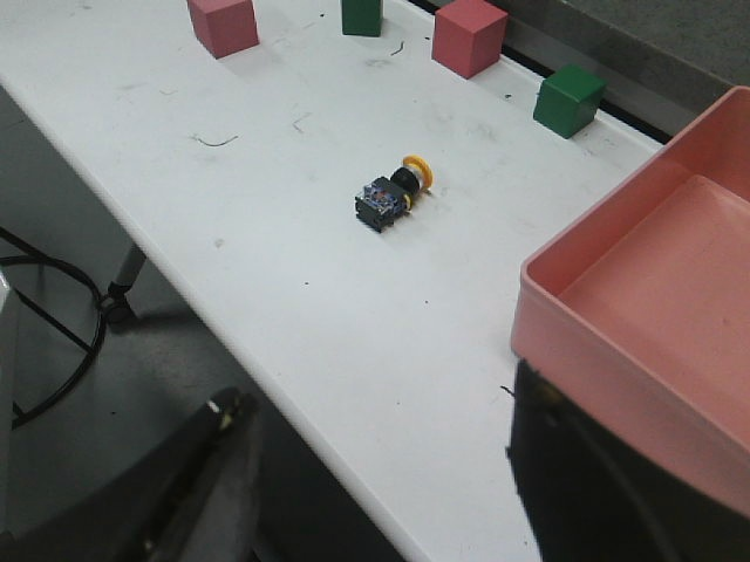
> How much more must the gripper move forward for its fingers to be level with the pink plastic tray at pixel (634, 309)?
0.347 m along the approach axis.
> sideways move needed to align with the pink plastic tray at pixel (634, 309)?
That's 0.215 m to the right.
